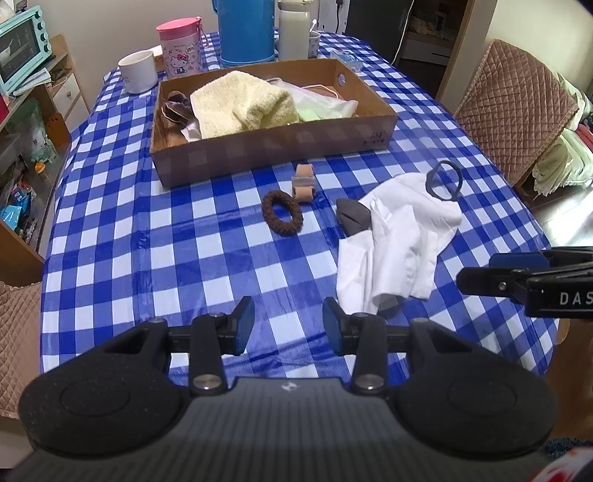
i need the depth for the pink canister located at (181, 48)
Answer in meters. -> 0.446 meters
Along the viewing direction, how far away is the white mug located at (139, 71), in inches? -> 17.4 inches
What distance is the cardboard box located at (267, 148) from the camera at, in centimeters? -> 33.6 centimeters
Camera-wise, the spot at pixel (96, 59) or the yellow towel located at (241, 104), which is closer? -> the yellow towel located at (241, 104)
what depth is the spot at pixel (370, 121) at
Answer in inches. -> 13.5 inches
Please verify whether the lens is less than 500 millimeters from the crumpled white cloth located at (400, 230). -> yes
